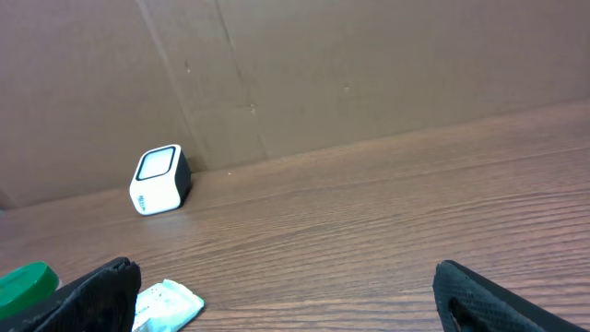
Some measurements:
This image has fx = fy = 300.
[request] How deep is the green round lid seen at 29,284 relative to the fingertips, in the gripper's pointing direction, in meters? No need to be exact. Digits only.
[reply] 0.16
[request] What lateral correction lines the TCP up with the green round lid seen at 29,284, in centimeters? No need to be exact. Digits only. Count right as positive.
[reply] -28
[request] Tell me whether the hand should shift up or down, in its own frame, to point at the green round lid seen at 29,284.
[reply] down
